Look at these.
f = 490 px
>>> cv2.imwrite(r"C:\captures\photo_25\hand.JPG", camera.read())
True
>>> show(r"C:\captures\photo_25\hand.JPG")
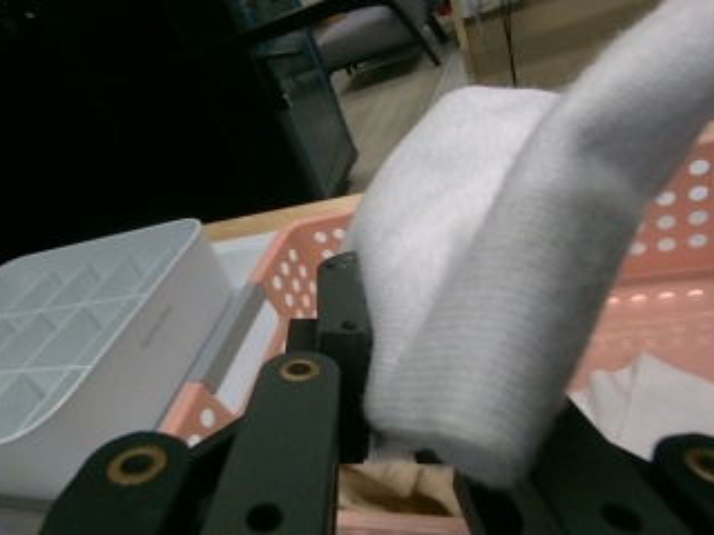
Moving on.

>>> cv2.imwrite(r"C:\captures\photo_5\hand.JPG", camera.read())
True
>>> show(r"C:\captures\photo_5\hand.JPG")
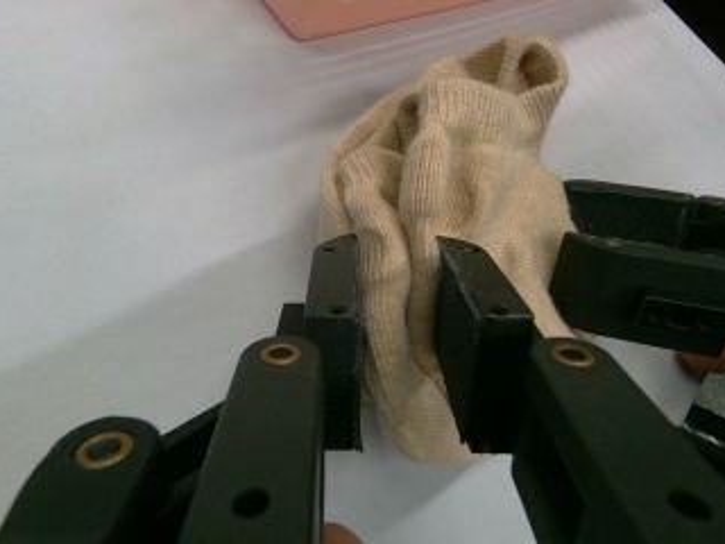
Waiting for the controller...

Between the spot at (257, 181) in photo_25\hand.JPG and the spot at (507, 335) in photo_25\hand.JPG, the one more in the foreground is the spot at (507, 335) in photo_25\hand.JPG.
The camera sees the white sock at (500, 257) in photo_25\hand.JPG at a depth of 6.6 centimeters.
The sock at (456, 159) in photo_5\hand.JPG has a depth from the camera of 10.9 centimeters.
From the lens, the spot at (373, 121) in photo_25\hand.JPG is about 274.0 centimeters away.
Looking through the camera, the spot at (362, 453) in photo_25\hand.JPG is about 8.6 centimeters away.
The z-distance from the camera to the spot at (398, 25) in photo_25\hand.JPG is 312.7 centimeters.
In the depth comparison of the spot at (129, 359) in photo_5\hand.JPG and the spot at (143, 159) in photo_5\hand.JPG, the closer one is the spot at (129, 359) in photo_5\hand.JPG.
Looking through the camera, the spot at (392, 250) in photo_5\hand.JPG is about 9.7 centimeters away.
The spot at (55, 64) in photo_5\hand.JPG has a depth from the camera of 11.3 centimeters.
